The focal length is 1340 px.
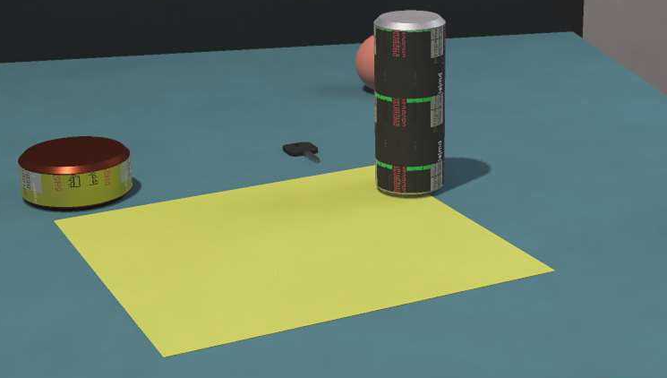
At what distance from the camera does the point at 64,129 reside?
3.947 ft

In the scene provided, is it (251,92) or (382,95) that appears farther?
(251,92)

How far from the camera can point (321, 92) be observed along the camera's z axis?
51.29 inches

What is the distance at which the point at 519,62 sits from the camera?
1.40 metres

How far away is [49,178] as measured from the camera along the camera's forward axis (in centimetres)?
99.0

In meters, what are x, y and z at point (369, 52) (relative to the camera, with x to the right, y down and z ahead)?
(0.034, -0.130, 1.272)

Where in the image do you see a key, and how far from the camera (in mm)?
[302,150], 1118 mm

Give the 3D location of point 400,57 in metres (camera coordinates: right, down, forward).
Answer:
(0.049, -0.095, 0.974)

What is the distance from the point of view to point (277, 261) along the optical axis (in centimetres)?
90.0

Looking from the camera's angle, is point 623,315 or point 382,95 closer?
point 623,315

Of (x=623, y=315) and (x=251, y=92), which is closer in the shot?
(x=623, y=315)

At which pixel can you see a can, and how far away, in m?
(75, 173), 0.988 m

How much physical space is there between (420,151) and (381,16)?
10.4 centimetres

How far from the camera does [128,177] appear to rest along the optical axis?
1.02m

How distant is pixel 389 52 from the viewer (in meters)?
0.98

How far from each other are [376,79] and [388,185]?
81mm

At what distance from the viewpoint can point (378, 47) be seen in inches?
38.76

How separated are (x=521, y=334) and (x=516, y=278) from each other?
0.08 metres

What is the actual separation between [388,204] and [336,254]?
0.10 metres
